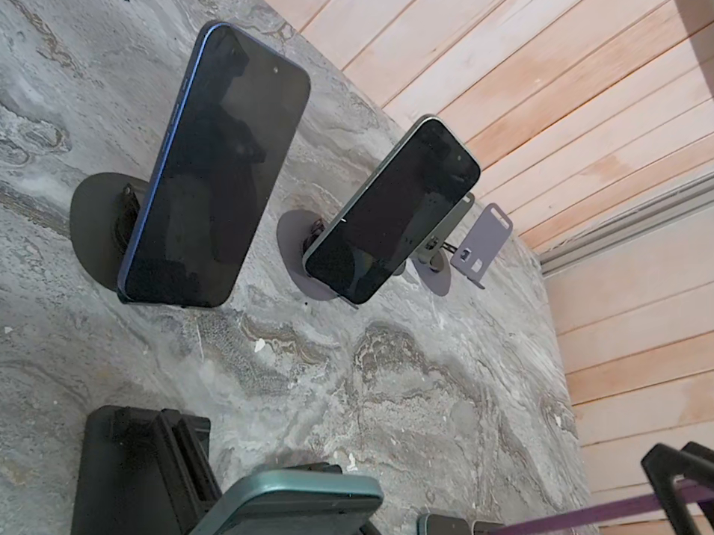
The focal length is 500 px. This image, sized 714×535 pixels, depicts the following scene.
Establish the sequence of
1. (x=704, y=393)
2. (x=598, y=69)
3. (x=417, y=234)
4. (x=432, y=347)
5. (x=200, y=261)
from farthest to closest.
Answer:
1. (x=704, y=393)
2. (x=598, y=69)
3. (x=432, y=347)
4. (x=417, y=234)
5. (x=200, y=261)

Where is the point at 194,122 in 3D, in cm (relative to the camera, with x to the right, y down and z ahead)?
(-8.0, -6.6, 25.4)

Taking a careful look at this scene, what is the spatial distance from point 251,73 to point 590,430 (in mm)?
767

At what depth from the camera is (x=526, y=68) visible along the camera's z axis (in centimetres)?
63.9

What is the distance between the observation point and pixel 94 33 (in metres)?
0.361

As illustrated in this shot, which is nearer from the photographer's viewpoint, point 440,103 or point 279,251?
point 279,251

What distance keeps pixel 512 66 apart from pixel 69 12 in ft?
1.588

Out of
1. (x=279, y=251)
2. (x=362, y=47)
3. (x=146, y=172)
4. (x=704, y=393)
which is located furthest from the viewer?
(x=704, y=393)

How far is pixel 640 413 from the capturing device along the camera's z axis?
2.496 ft

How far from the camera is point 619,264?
854mm

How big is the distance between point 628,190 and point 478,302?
0.371 metres

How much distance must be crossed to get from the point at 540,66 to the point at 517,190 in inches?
8.20

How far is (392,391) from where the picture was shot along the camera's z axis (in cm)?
45.6

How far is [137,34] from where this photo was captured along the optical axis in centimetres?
39.0

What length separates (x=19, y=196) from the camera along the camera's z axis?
0.282 meters

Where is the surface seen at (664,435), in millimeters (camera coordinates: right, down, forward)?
(458, 236, 729)

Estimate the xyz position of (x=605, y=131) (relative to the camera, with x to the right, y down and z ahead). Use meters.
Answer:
(0.356, -0.179, 0.724)

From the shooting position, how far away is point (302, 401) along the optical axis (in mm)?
374

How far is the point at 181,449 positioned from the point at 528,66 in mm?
583

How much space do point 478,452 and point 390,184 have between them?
313 mm

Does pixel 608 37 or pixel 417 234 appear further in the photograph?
pixel 608 37

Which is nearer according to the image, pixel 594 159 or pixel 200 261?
pixel 200 261

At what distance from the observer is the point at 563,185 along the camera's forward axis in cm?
80.7
